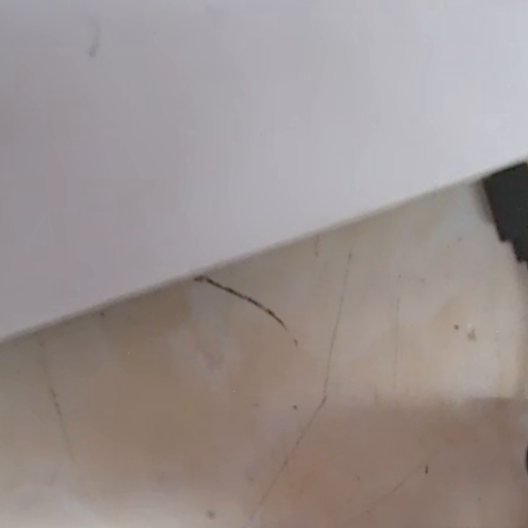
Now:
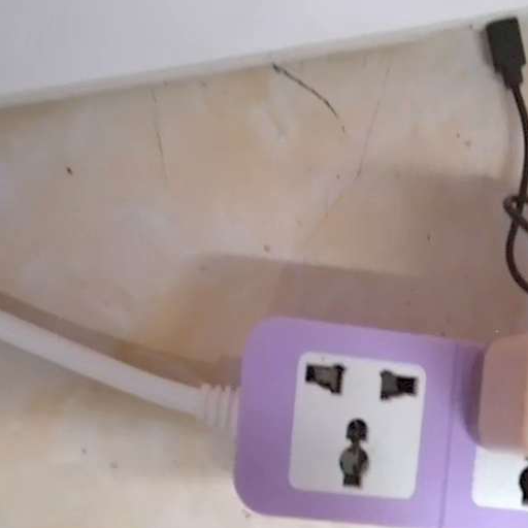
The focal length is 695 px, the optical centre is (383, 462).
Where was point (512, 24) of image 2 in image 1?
[520, 171]
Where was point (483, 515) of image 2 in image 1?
out of view
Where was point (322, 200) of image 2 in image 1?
[277, 443]
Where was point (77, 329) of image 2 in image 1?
out of view
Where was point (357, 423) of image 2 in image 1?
out of view
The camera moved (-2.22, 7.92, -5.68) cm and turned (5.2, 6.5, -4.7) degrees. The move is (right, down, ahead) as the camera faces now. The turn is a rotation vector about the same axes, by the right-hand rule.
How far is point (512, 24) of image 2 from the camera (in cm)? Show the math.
Match in image 1: (520, 171)
Lens distortion: small, but non-square pixels can throw off triangulation
Depth ≈ 19.9 cm
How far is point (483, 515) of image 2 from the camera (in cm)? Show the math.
Match in image 1: out of view, so can't triangulate
Depth ≈ 18.7 cm
